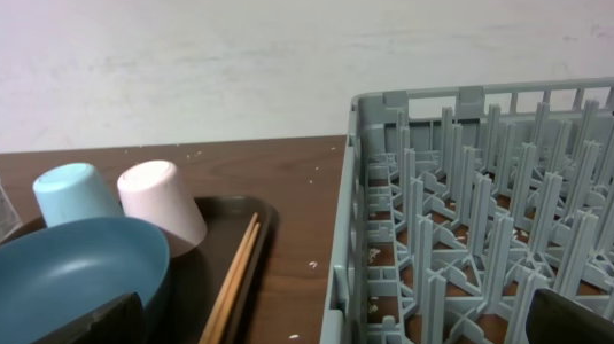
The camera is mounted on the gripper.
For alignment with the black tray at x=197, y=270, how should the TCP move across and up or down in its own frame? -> 137 mm left / 150 mm down
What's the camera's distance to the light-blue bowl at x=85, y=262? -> roughly 360 mm
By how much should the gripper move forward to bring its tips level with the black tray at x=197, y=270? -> roughly 221 mm
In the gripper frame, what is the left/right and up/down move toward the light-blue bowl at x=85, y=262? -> 248 mm left / 144 mm down
